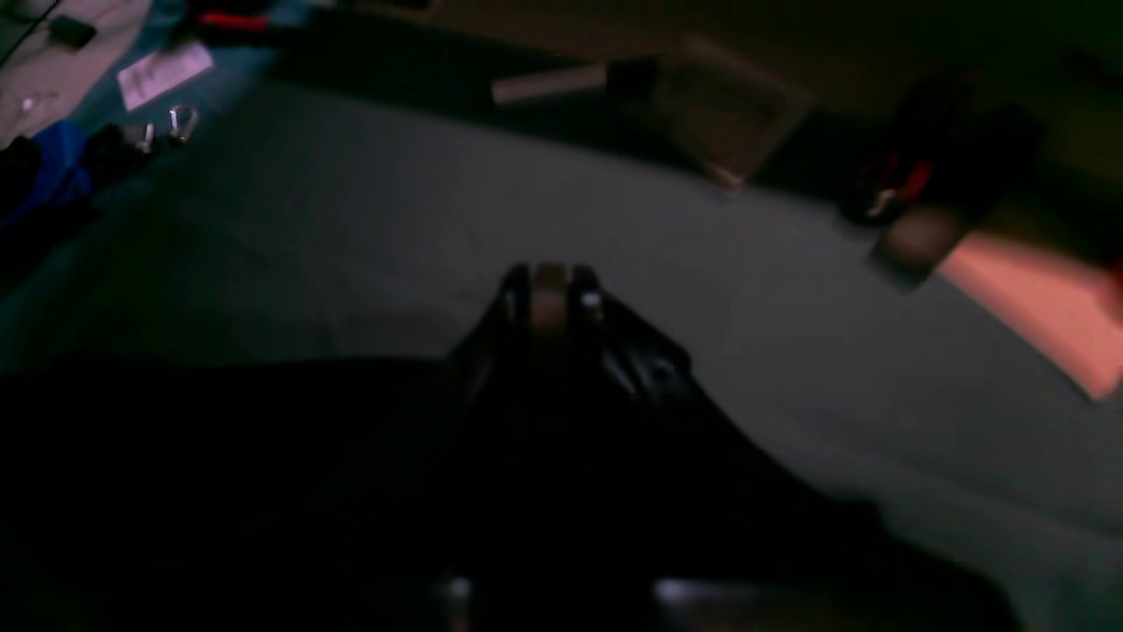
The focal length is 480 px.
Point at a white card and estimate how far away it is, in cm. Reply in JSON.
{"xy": [169, 67], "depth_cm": 45.6}
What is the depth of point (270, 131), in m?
0.411
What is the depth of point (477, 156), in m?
0.382
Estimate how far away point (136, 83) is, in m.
0.451
